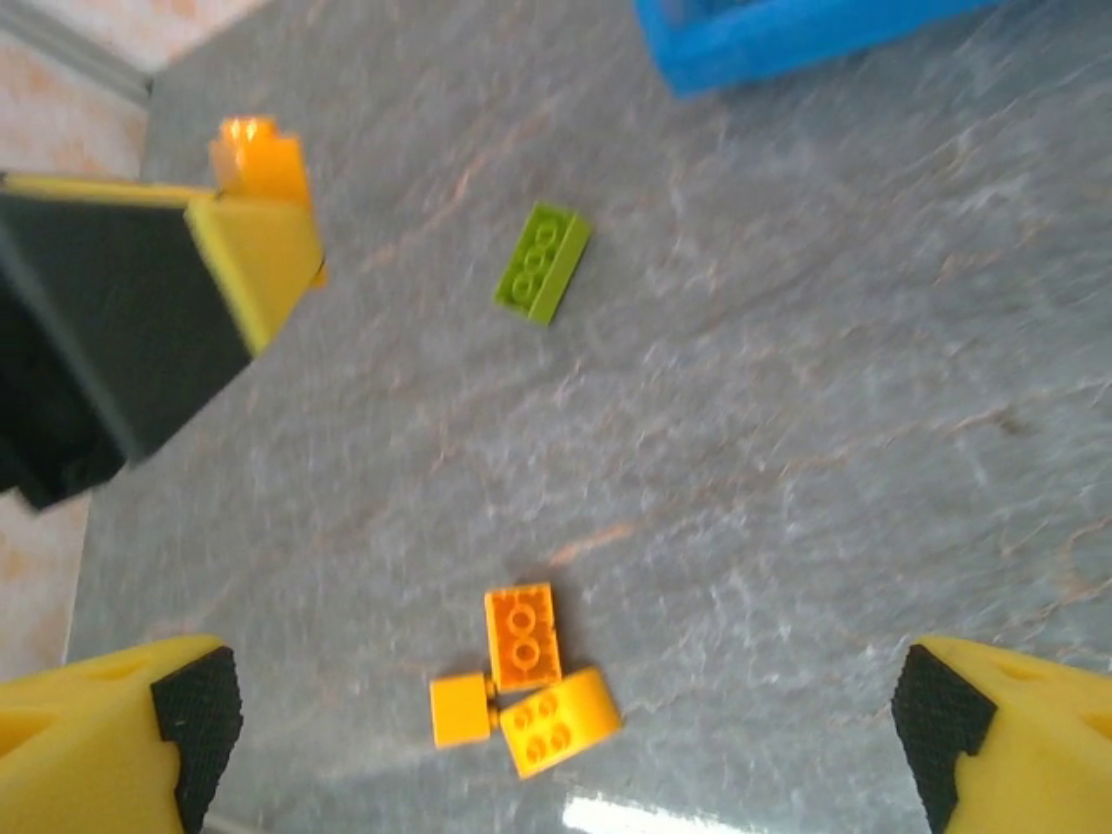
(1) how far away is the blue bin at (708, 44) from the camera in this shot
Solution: 31.2 cm
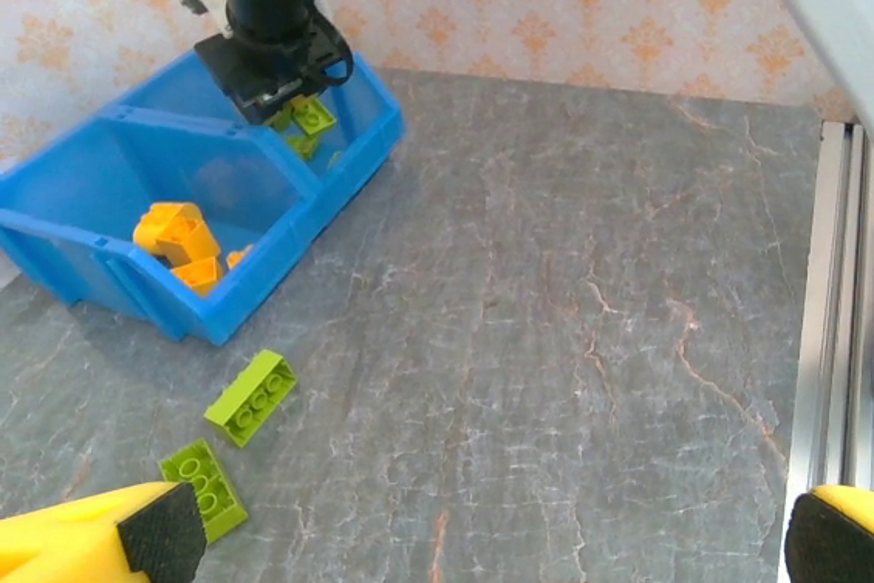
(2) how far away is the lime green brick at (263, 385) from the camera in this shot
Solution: 44.0 cm
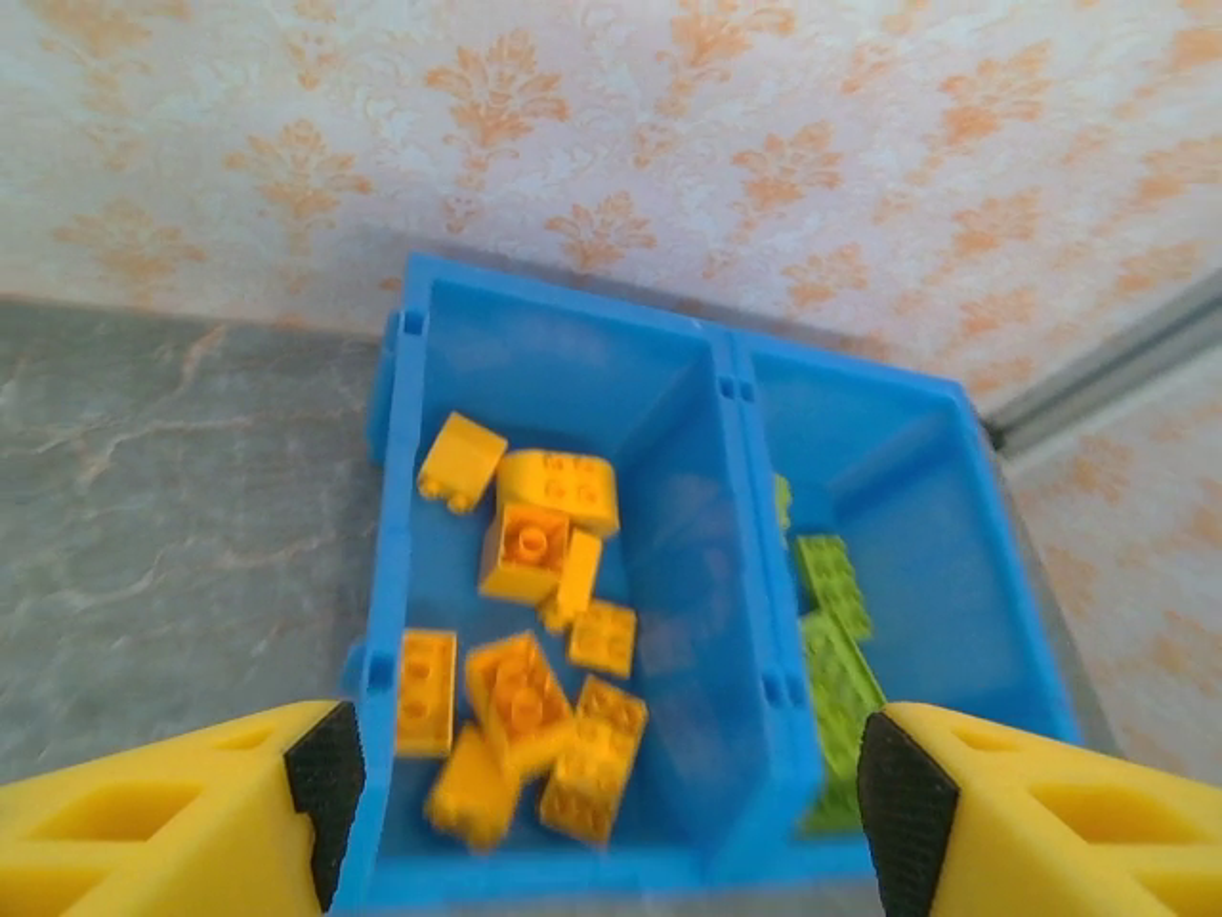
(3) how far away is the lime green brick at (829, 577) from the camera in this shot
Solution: 44.6 cm
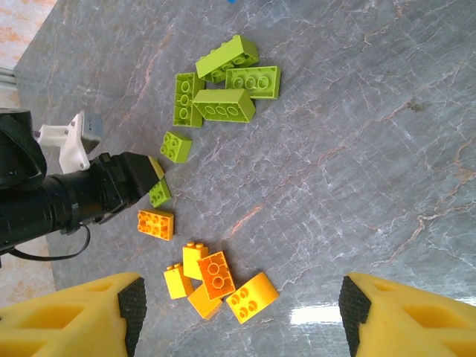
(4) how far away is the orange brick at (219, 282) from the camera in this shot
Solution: 33.9 cm
